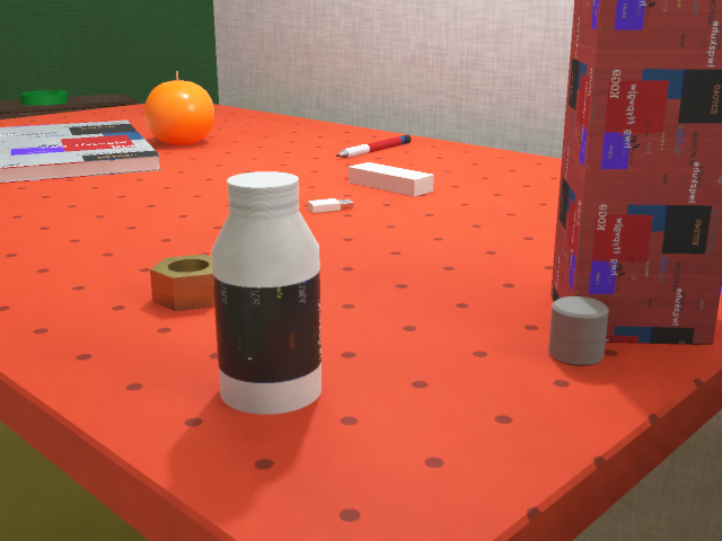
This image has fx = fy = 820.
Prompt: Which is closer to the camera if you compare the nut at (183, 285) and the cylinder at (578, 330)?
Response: cylinder

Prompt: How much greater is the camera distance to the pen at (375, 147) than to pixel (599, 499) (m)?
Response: 0.584

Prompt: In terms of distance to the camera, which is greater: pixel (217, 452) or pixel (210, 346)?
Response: pixel (210, 346)

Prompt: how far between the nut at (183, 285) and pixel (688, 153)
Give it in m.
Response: 0.276

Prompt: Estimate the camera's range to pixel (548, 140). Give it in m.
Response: 0.979

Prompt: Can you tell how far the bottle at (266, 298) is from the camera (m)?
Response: 0.340

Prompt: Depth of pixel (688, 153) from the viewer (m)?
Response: 0.394

